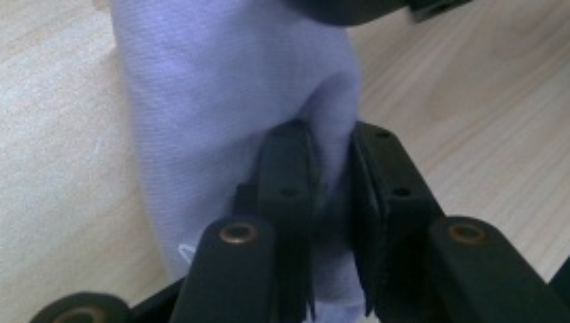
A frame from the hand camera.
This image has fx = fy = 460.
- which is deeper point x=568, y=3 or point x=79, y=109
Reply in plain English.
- Point x=568, y=3 is deeper.
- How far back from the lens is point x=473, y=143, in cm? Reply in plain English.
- Roughly 15.7 cm.
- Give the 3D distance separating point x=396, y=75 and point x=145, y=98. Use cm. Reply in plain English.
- Around 9.4 cm.
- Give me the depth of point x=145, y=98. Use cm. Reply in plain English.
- 7.8 cm or so.
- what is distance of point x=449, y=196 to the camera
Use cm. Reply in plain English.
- Around 15.2 cm.
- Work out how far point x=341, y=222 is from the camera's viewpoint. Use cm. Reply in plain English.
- Depth: 9.4 cm.
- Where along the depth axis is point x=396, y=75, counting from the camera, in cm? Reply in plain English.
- 14.8 cm.
